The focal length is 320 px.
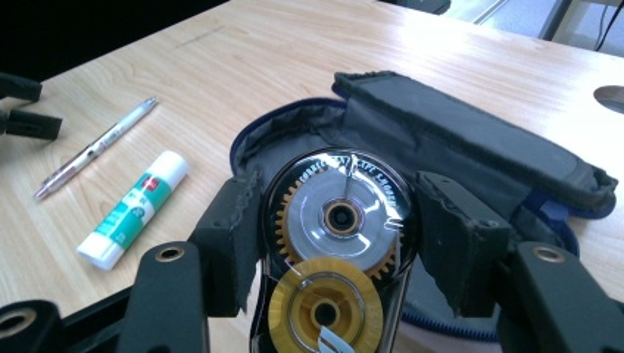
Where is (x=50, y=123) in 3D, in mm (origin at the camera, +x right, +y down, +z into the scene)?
(-253, -52, 308)

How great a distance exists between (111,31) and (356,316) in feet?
2.11

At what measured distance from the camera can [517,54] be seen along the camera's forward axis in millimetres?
369

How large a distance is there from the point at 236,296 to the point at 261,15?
0.51m

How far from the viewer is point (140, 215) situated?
0.753 ft

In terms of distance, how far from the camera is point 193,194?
0.859 ft

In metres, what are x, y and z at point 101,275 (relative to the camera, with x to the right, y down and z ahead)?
(-0.145, 0.069, 0.220)

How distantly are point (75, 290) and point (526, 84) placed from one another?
0.43 m

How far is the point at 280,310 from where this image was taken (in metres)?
0.08

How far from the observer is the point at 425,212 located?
3.43 inches

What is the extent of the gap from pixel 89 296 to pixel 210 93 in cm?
23.1

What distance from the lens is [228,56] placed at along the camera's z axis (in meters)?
0.41

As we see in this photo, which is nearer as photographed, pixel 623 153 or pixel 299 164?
pixel 299 164

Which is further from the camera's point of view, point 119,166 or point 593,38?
point 593,38

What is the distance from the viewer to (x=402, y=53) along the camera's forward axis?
1.271ft

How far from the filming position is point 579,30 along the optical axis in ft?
4.79

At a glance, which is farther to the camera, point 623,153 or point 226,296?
point 623,153
